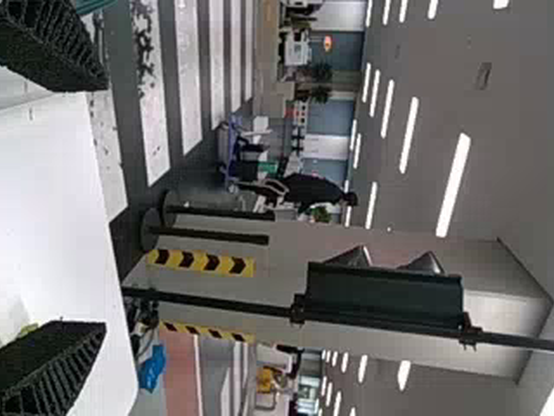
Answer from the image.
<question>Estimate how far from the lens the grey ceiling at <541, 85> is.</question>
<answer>Depth: 2.80m.</answer>
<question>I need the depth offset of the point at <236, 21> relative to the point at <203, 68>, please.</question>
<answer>Just about 1.09m.</answer>
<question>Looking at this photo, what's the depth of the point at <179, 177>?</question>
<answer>I'd say 3.25m.</answer>
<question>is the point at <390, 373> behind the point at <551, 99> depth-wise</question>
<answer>Yes.</answer>
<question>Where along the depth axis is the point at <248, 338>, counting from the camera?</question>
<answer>I'd say 2.89m.</answer>
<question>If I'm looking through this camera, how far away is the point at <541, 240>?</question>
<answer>Depth: 2.64m.</answer>
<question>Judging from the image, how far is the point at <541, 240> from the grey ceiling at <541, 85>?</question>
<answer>My estimate is 1.11m.</answer>
